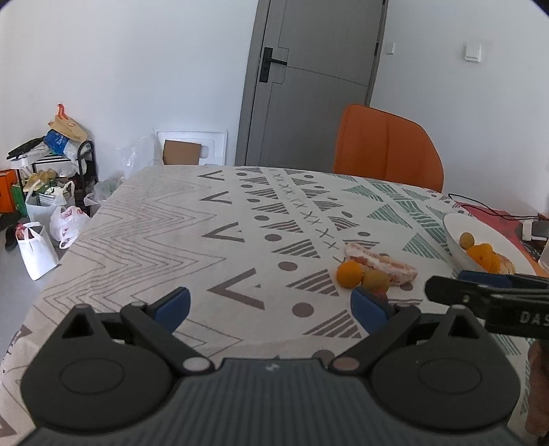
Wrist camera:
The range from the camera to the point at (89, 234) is 0.229 m.
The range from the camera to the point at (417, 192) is 0.521 m.
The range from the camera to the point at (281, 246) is 0.263 m.
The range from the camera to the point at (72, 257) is 0.196 m.
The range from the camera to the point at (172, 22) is 1.059 m.
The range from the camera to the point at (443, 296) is 0.142 m.
